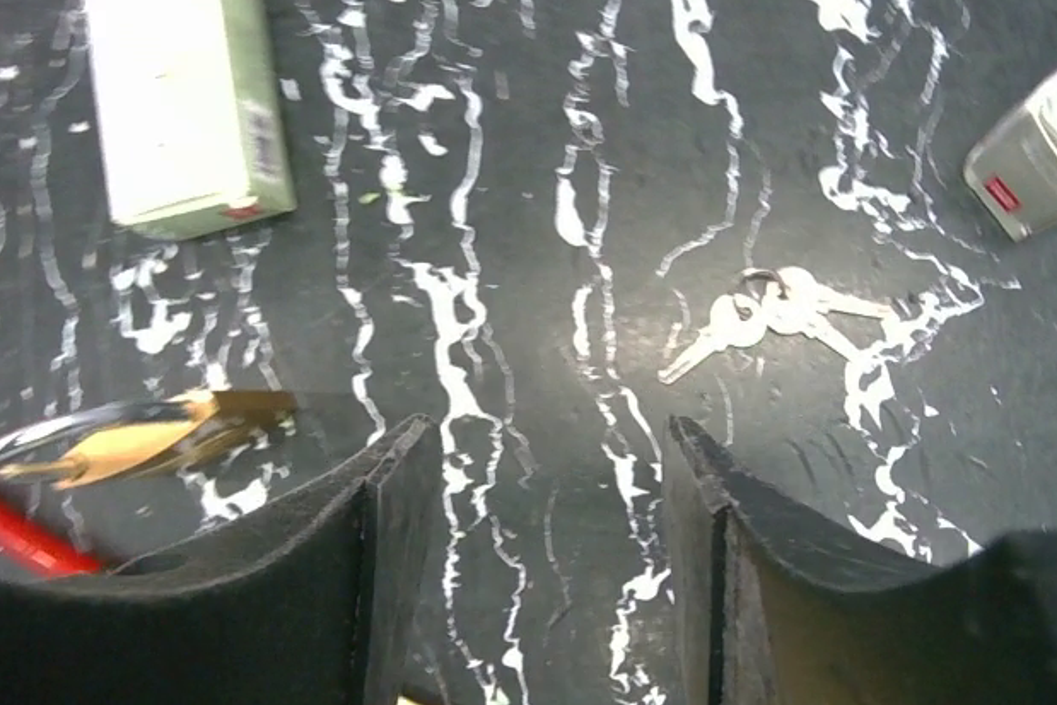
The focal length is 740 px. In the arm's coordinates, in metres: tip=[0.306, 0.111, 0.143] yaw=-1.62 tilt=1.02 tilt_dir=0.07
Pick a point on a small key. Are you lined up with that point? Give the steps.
Small key: pixel (736, 328)
Where the gripper would land if lowered straight down: (629, 436)
Gap right in the picture ≈ 0.040 m
Gap up in the picture ≈ 0.038 m
Picture right, in the arm's axes = (cos(yaw), sin(yaw)) = (cos(-1.62), sin(-1.62)) = (-0.049, -0.999)
Picture up, in the arm's axes = (-sin(yaw), cos(yaw)) = (0.999, -0.049)
Move = gap right × picture right + gap up × picture up = 0.040 × (-0.049, -0.999) + 0.038 × (0.999, -0.049) = (0.036, -0.042) m
New position = tip + move = (0.306, 0.111) + (0.036, -0.042) = (0.342, 0.069) m
Distance to move = √(0.036² + (-0.042)²) = 0.055 m
Lined up (within 0.02 m)? 0.055 ≥ 0.02, so no
